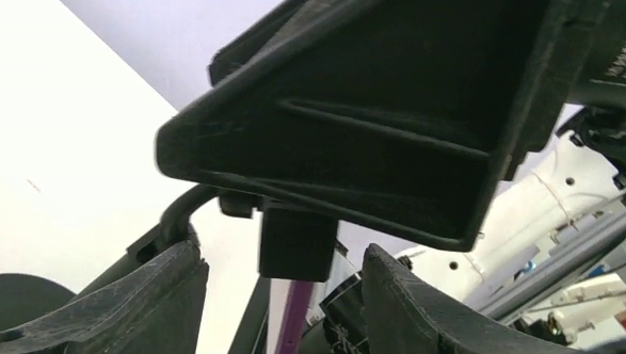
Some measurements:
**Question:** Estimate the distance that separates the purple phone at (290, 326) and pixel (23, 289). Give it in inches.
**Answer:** 8.3 inches

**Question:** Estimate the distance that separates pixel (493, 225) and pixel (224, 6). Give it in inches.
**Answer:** 18.0 inches

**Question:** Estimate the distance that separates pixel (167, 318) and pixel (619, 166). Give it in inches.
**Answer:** 15.8 inches

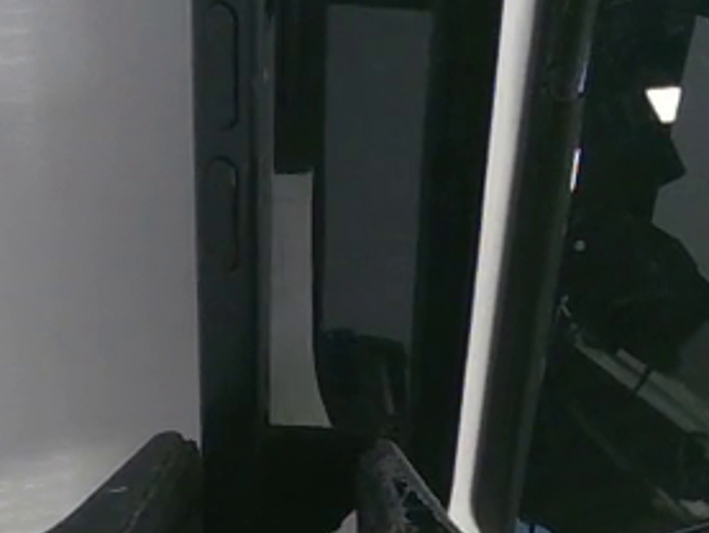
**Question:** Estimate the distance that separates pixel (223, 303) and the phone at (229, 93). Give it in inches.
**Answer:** 0.8 inches

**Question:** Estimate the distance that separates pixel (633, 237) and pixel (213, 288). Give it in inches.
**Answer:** 3.7 inches

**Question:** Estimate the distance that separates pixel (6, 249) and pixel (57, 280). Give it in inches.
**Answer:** 0.3 inches

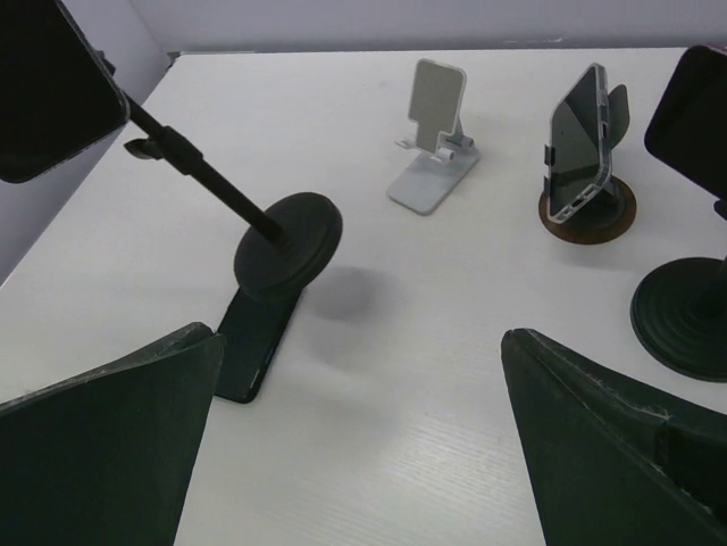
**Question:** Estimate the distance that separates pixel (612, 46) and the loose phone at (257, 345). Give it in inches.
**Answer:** 23.0 inches

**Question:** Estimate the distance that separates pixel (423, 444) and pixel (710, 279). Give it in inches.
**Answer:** 11.4 inches

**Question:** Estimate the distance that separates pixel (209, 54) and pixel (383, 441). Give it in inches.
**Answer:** 30.9 inches

